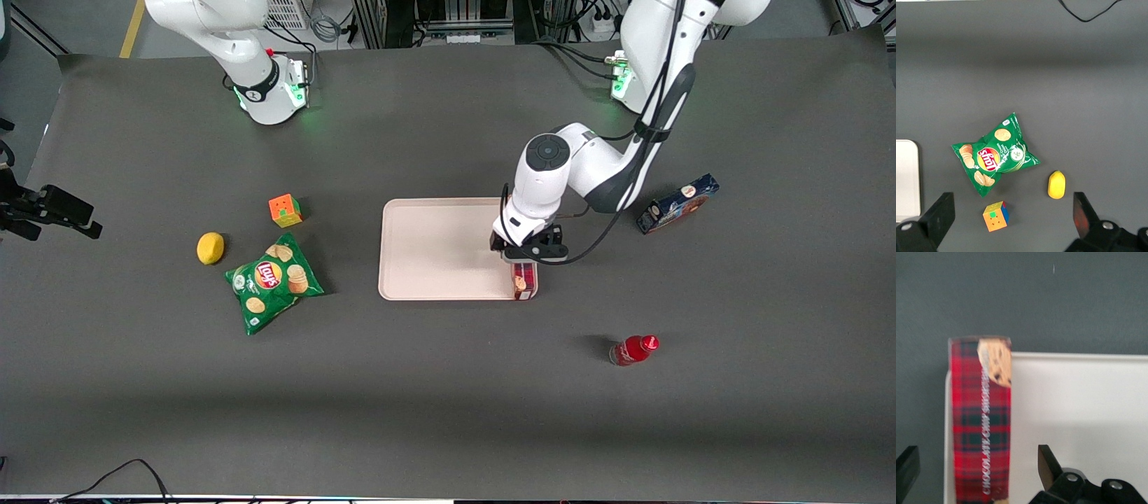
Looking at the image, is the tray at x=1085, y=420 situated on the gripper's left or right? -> Right.
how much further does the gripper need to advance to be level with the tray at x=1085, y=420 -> About 0.069 meters.
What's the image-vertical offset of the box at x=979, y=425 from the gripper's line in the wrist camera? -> Up by 0.029 meters.
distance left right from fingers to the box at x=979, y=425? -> Right by 0.004 meters.
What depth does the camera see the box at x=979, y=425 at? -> About 0.131 meters.
